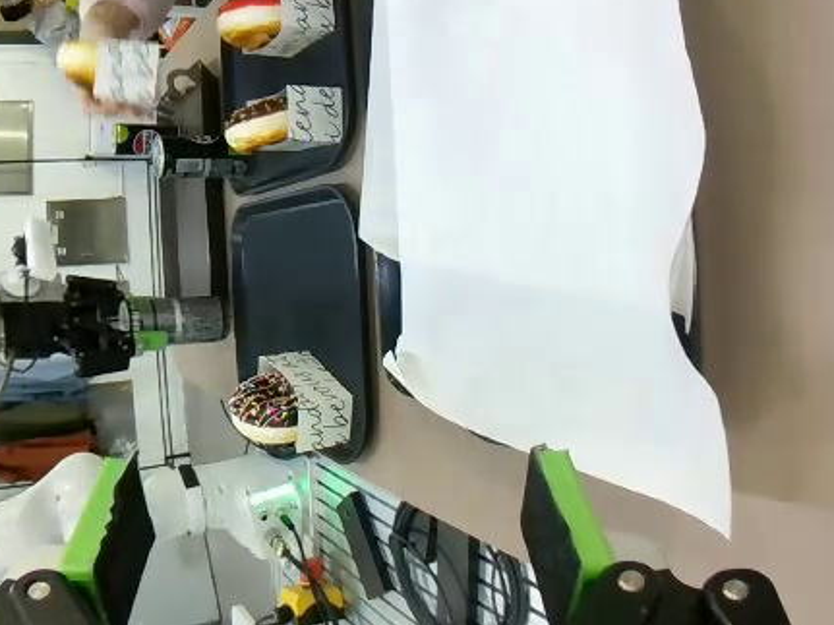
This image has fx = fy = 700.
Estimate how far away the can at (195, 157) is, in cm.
84.9
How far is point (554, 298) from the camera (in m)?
0.40
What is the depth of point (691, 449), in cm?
27.9
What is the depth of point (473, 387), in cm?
44.9
